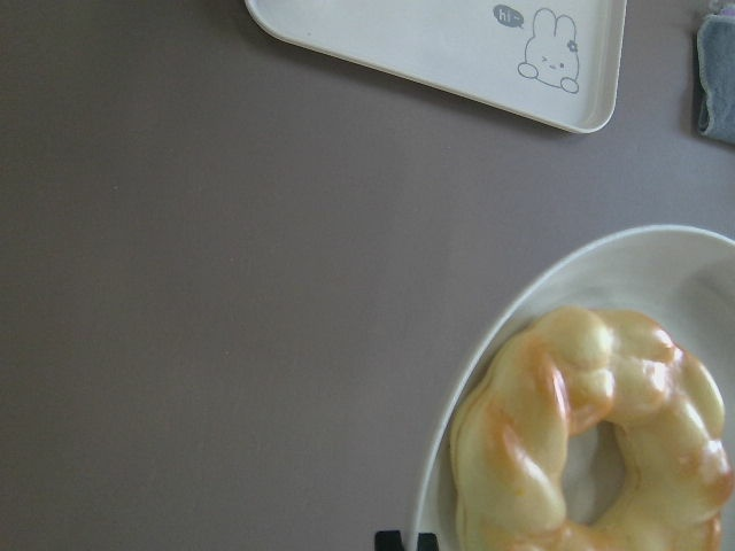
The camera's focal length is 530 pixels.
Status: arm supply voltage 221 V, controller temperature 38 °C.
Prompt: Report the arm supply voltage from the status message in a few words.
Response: 221 V

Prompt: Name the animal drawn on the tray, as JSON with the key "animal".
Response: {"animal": "rabbit"}

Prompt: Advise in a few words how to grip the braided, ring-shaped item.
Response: Grip one side gently, without squashing it.

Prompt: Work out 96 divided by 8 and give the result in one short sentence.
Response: 96 divided by 8 is 12.

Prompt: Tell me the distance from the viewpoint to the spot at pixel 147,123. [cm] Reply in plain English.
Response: The scene depth at the spot at pixel 147,123 is 33.5 centimeters.

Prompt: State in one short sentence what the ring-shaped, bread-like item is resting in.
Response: It is resting in a round white dish.

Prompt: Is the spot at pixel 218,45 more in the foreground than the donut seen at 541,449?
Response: nope

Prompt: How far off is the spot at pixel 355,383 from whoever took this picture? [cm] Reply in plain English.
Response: The camera is separated from the spot at pixel 355,383 by 37.5 centimeters.

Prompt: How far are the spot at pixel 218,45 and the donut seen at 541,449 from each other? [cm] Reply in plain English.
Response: Straight-line distance, the spot at pixel 218,45 to the donut seen at 541,449: 31.6 centimeters.

